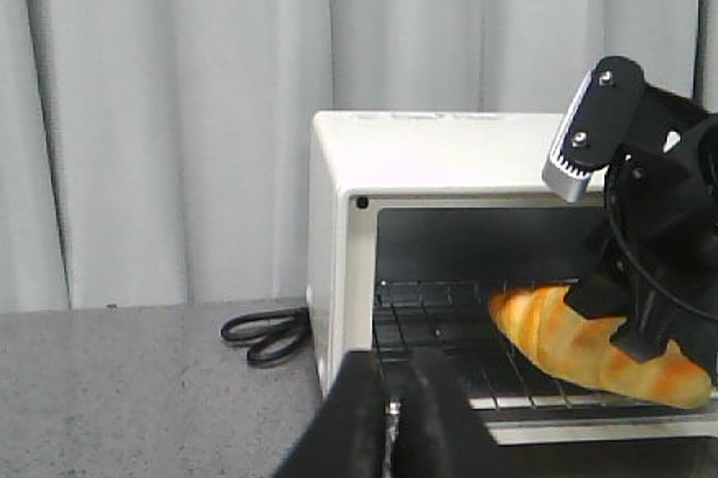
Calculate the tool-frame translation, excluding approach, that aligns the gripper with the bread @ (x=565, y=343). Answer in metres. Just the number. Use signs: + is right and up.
[0.112, -0.207]
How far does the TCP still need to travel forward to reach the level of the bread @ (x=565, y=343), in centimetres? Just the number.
34.7
